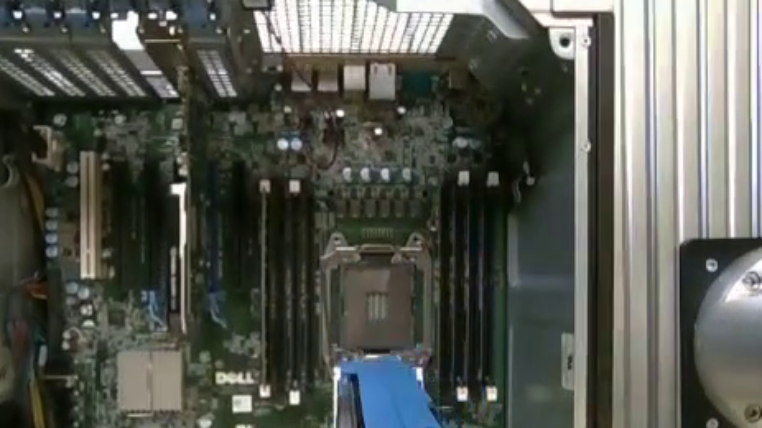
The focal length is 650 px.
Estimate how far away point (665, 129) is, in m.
0.481
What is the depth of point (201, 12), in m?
0.317
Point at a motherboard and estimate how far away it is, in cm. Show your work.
Location: (244, 246)
Edge pixels: (61, 309), (504, 281)
Span in pixels = sqrt((504 - 61)**2 + (309 - 281)**2) = 444 px
Physical span ~ 31.2 cm
Distance = focal length * physical span / span in pixels = 650 * 31.2 / 444 = 45.7 cm
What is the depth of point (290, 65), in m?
0.426
